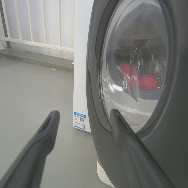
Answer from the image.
the blue label at (79, 120) to the white railing at (31, 23) straight line	42 in
distance the spot at pixel (65, 120) to the spot at pixel (26, 93)	16 in
the white railing at (31, 23) distance from lens	47 in
depth of the blue label at (79, 120)	27 in
range offset the spot at pixel (22, 58) behind the spot at pixel (1, 105)	18 in
line length the spot at pixel (48, 83) to the spot at pixel (1, 105)	16 in
the spot at pixel (26, 93) depth value	38 in
the spot at pixel (22, 58)–the spot at pixel (45, 113) distance	31 in
